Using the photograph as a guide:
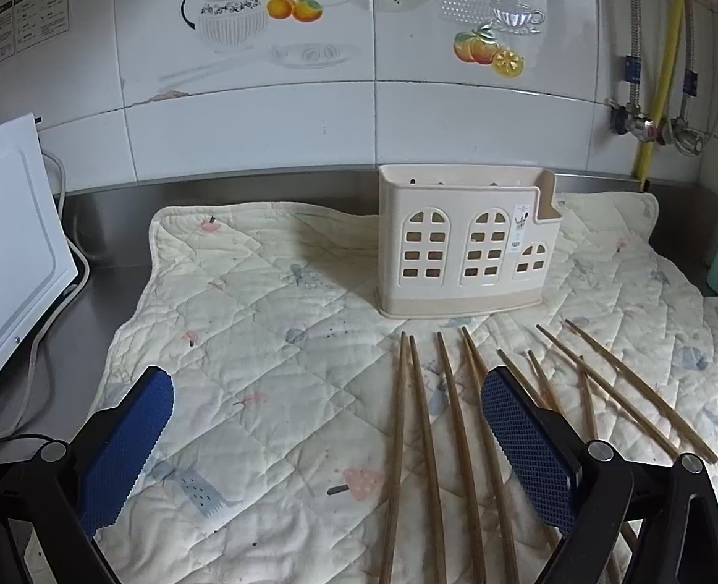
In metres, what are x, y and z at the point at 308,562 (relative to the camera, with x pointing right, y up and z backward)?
(-0.027, -0.167, -0.190)

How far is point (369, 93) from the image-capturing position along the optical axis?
41.8 centimetres

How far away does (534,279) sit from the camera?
39.0cm

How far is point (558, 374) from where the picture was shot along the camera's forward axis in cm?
31.8

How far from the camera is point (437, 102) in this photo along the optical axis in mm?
430

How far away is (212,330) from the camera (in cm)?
36.8

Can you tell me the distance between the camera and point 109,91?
0.371 meters

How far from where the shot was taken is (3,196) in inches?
10.71

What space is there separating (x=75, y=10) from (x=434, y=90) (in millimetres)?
502

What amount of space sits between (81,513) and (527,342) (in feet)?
1.241

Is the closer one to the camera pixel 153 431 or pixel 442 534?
pixel 153 431

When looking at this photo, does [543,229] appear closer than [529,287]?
Yes

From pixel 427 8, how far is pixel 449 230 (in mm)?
281

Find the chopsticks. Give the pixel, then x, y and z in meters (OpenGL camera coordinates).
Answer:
(429, 458), at (0.052, -0.120, -0.252)

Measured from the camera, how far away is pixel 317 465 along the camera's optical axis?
25.0cm

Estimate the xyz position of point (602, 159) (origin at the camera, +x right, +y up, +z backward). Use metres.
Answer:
(0.388, 0.197, -0.482)

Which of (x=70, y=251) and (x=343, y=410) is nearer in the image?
(x=343, y=410)

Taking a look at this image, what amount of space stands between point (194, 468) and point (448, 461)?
0.600ft
